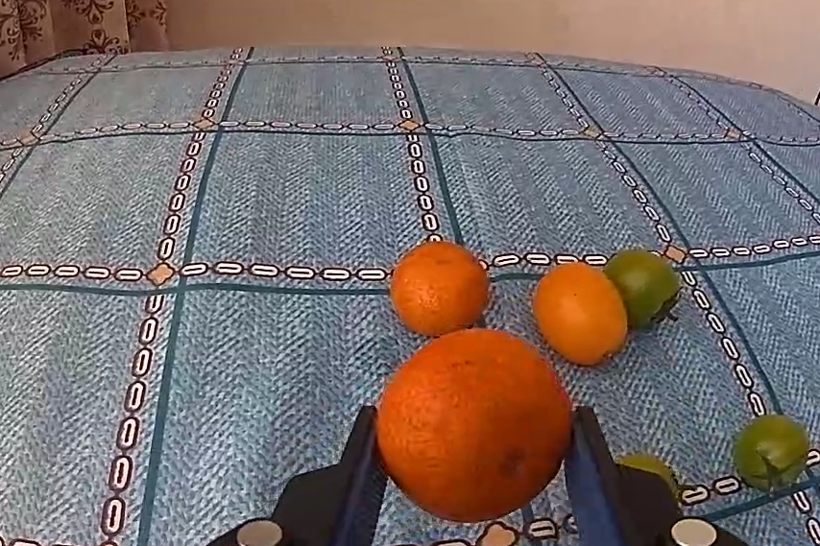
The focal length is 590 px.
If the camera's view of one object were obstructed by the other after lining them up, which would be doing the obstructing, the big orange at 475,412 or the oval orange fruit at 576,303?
the big orange
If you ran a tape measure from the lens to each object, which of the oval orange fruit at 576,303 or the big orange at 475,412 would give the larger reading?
the oval orange fruit
